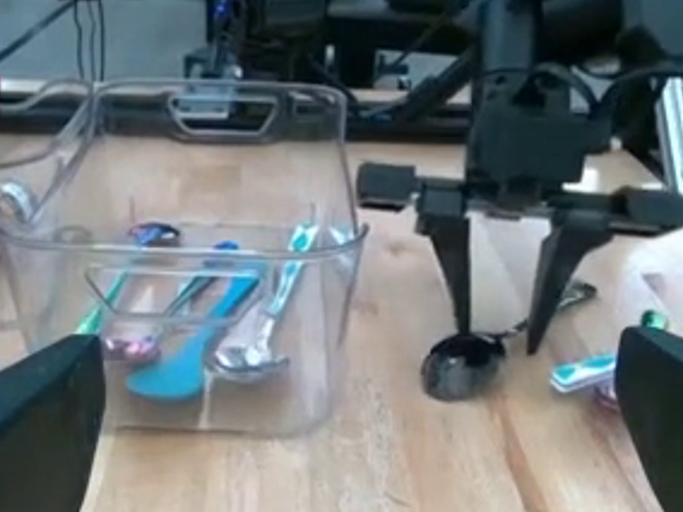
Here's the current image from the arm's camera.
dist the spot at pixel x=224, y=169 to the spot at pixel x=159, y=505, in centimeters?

Approximately 38.4 cm

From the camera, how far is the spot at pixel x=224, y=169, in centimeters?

Approximately 67.4 cm

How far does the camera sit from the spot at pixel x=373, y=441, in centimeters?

Approximately 38.4 cm

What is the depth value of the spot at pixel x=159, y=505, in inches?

Approximately 13.3 in

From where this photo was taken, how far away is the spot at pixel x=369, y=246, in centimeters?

Approximately 56.4 cm

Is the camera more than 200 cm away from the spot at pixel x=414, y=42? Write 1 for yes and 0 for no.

0

